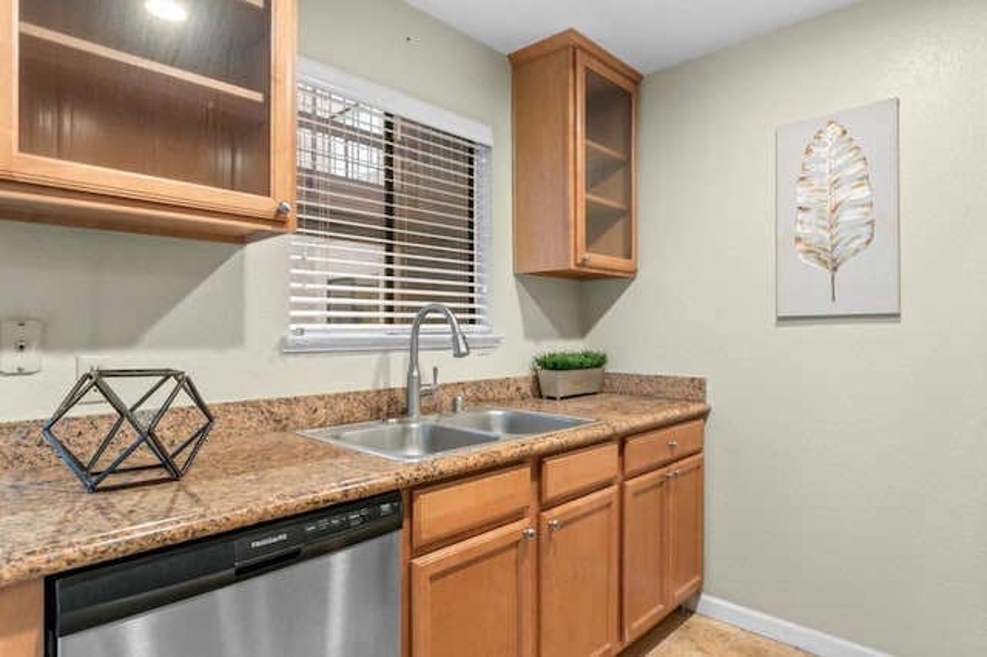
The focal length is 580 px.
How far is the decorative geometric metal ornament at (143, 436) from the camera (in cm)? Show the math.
Opposite edges: (42, 427), (213, 427)
True span ~ 36.7 cm
Span in pixels = 213 - 42 = 171 px
Distance from the camera = focal length * true span / span in pixels = 580 * 36.7 / 171 = 124.5 cm
